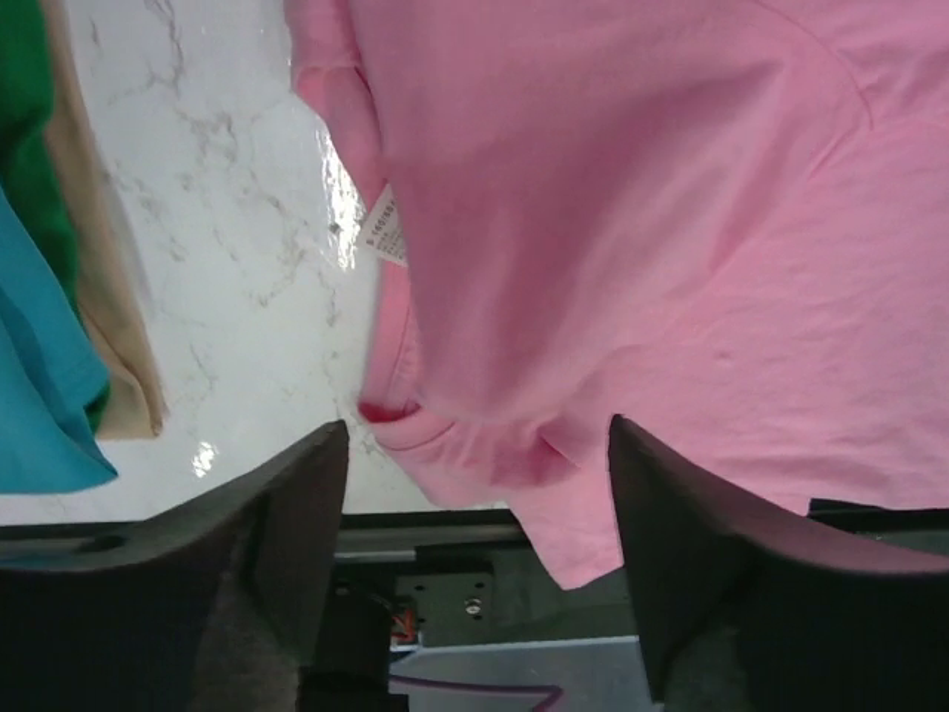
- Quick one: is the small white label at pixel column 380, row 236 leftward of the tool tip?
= yep
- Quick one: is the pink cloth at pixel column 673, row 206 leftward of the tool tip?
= nope
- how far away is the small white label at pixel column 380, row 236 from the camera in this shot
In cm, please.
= 24.8
